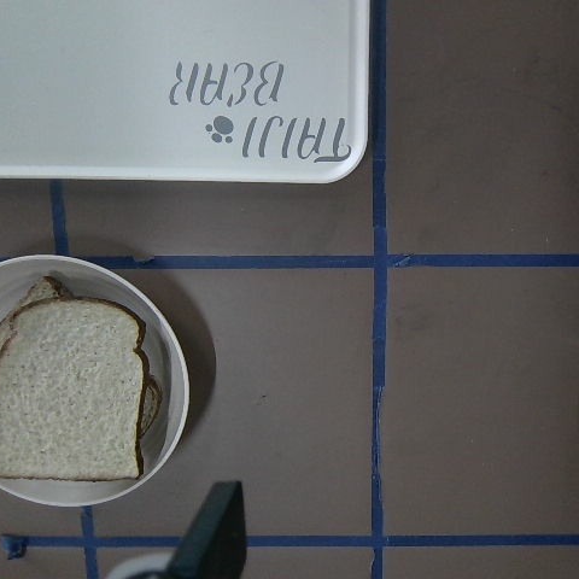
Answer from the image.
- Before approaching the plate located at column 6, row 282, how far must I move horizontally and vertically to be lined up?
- 28.4 centimetres left; 4.0 centimetres up.
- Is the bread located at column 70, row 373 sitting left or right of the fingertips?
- Left.
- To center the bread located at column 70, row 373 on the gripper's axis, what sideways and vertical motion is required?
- 23.0 centimetres left; 2.5 centimetres down.
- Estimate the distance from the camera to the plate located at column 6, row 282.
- 41.5 centimetres.
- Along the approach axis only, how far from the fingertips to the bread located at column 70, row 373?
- 24.4 centimetres.
